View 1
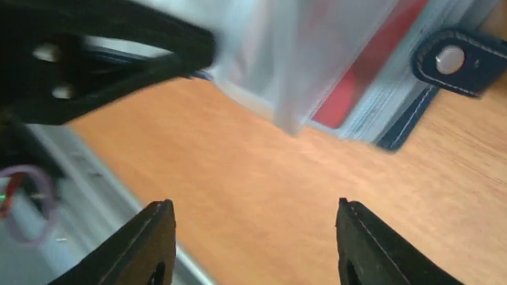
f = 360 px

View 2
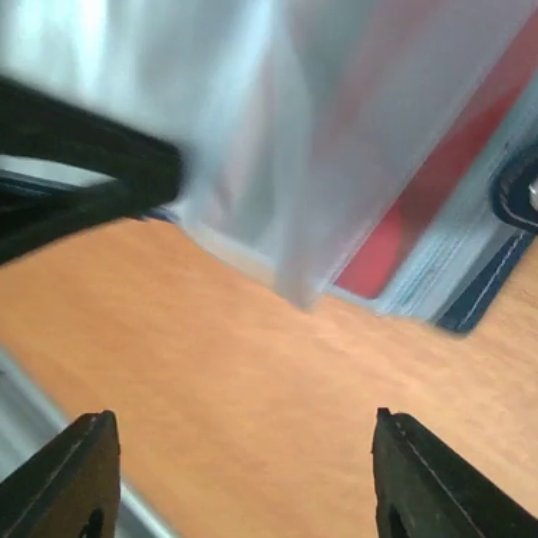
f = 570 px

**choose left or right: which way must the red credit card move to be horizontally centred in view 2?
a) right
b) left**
b) left

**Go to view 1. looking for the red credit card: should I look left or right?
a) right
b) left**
a) right

